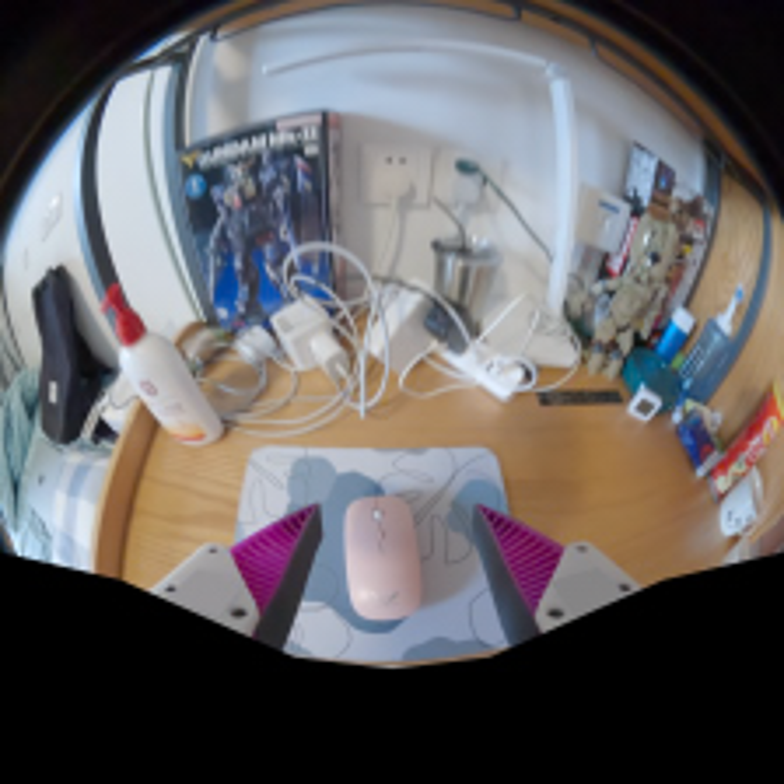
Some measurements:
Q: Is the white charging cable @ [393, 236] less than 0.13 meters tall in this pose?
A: no
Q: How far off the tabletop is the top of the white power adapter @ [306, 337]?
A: 0.061 meters
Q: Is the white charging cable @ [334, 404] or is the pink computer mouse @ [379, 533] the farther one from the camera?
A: the white charging cable
